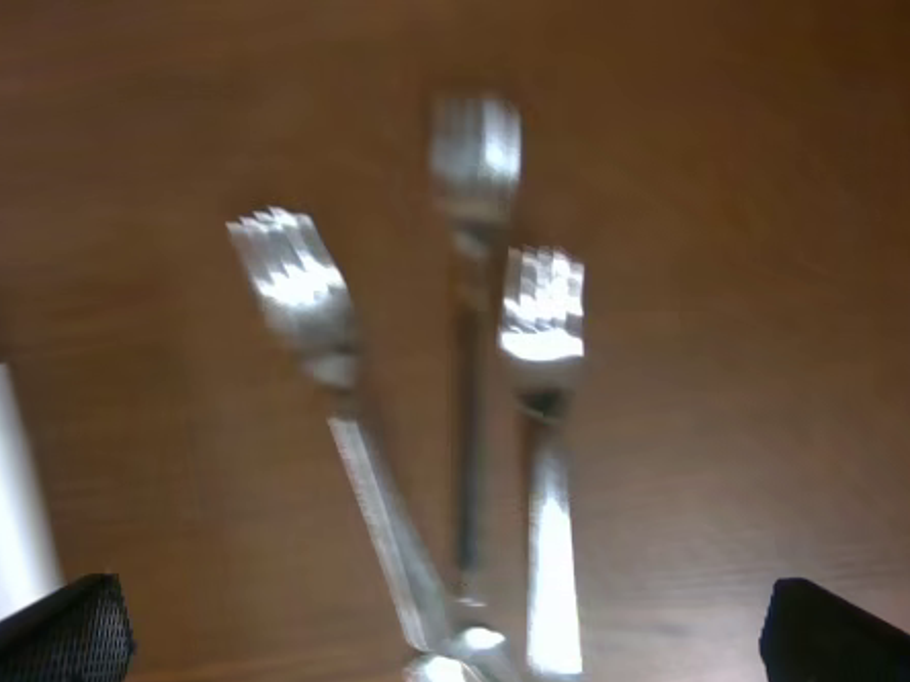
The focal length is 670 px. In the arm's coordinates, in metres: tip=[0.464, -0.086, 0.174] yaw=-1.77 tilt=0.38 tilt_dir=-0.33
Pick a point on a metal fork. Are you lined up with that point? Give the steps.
Metal fork: pixel (474, 125)
Spot straight below the gripper: (419, 427)
Offset right in the image ≈ 0.022 m
Offset up in the image ≈ 0.123 m
Image right, in the arm's axes = (cos(yaw), sin(yaw)) = (cos(-1.77), sin(-1.77)) = (-0.198, -0.980)
Image up, in the arm's axes = (-sin(yaw), cos(yaw)) = (0.980, -0.198)
Move = offset right × image right + offset up × image up = 0.022 × (-0.198, -0.980) + 0.123 × (0.980, -0.198) = (0.116, -0.046) m
New position = tip + move = (0.464, -0.086) + (0.116, -0.046) = (0.580, -0.132) m
Length of the move = √(0.116² + (-0.046)²) = 0.125 m
Lined up (within 0.02 m)? 0.125 ≥ 0.02, so no
